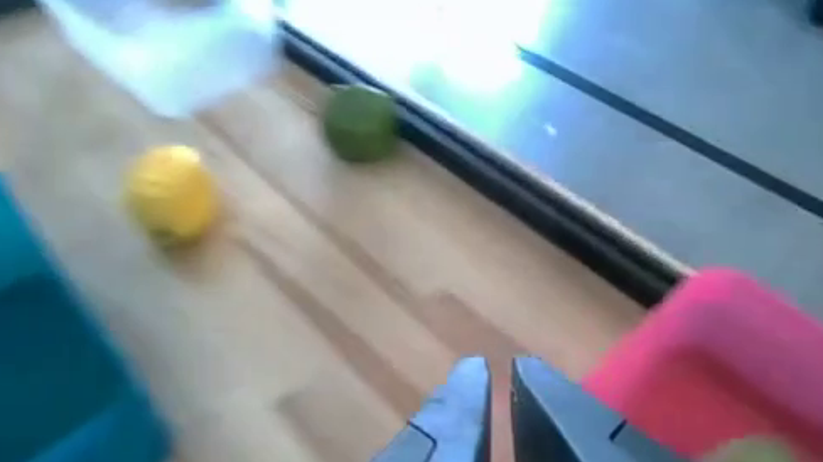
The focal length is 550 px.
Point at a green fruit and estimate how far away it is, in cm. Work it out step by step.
Position in the image: (358, 113)
Edge pixels: (360, 86), (360, 161)
Size in the image = 161 - 86 = 75 px
Actual size ≈ 4.8 cm
Distance = focal length · actual size / size in the image = 550 · 4.8 / 75 = 35.2 cm
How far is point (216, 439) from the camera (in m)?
0.259
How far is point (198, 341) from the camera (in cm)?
29.2
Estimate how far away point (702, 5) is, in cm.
232.0
